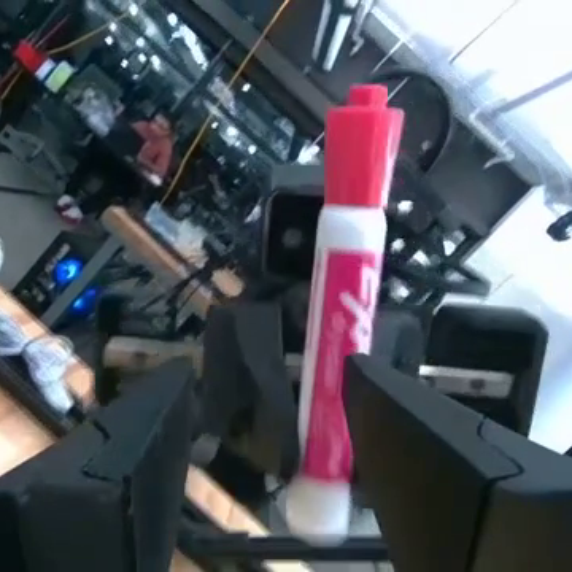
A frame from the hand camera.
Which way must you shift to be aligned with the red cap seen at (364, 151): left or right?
right
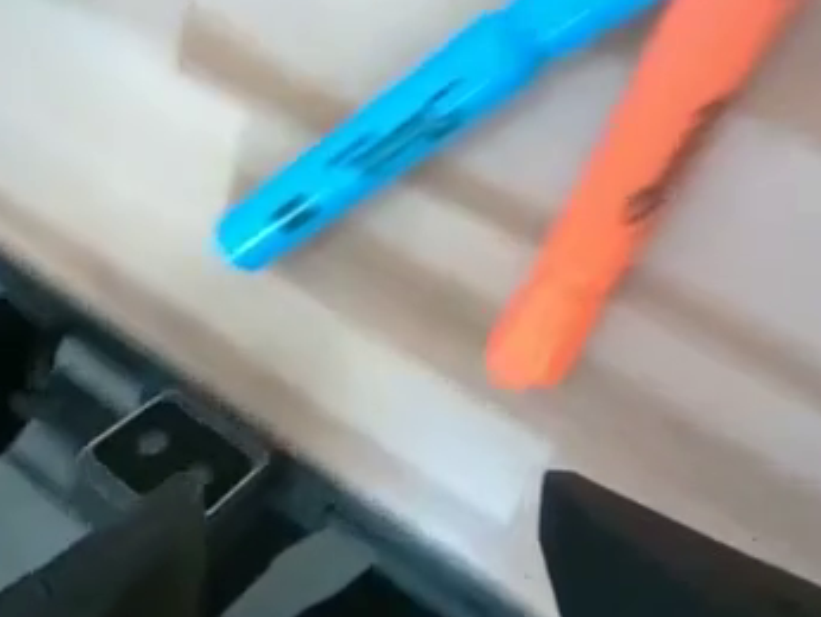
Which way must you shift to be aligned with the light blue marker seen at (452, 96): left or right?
right
